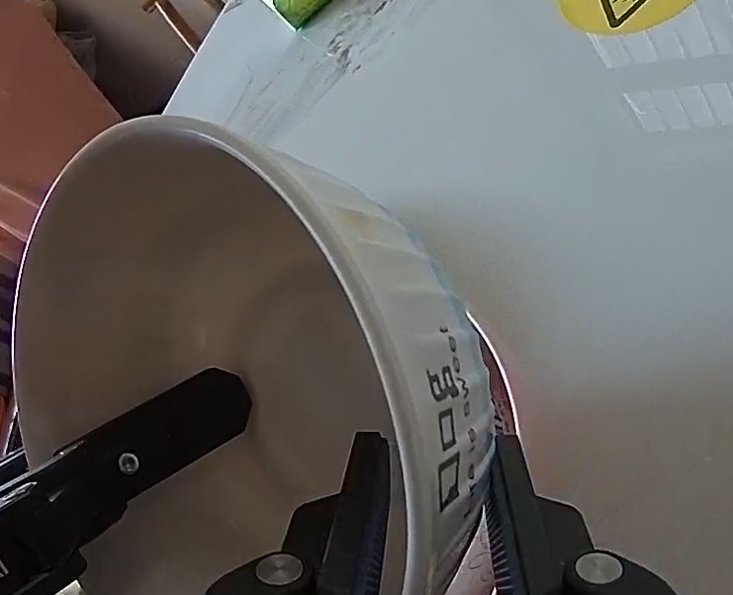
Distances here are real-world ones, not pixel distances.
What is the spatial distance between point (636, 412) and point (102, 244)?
17.9cm

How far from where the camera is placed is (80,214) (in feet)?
0.447

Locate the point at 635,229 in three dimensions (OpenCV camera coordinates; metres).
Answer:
(0.107, -0.027, 0.226)

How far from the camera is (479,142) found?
30.4 cm

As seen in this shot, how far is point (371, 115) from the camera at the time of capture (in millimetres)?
381

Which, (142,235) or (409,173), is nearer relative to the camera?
(142,235)

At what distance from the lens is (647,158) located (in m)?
0.233

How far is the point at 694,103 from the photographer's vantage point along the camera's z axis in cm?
22.5

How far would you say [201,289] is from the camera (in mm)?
152

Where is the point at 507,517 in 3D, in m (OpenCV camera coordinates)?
(0.021, 0.034, 0.088)

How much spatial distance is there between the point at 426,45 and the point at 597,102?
0.150 meters

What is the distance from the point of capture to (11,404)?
86.60 inches

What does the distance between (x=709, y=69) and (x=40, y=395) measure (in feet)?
0.929

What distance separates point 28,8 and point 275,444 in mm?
2343

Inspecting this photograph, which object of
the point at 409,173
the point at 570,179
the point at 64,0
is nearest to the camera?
the point at 570,179

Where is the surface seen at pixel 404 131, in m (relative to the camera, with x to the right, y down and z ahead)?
(0.021, -0.098, 0.351)

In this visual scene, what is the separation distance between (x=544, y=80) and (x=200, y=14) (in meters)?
1.545

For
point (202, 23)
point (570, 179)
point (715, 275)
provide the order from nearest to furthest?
point (715, 275), point (570, 179), point (202, 23)

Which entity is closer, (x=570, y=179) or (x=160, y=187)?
(x=160, y=187)

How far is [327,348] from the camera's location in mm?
152

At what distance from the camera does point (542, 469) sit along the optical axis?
0.216m

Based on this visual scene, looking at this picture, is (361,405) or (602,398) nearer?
(361,405)

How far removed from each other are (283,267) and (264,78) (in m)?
0.426
